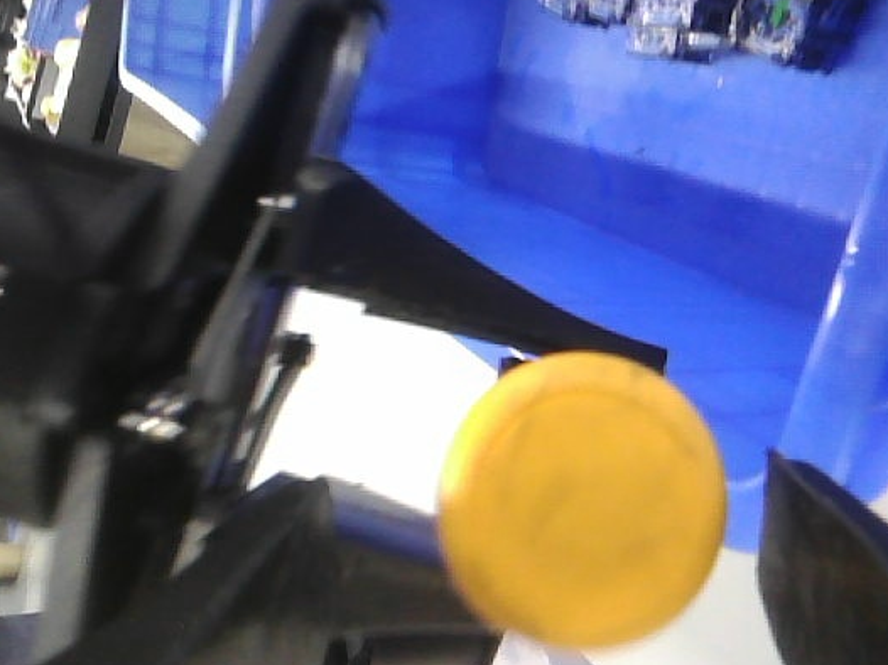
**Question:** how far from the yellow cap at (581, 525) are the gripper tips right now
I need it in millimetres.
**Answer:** 12 millimetres

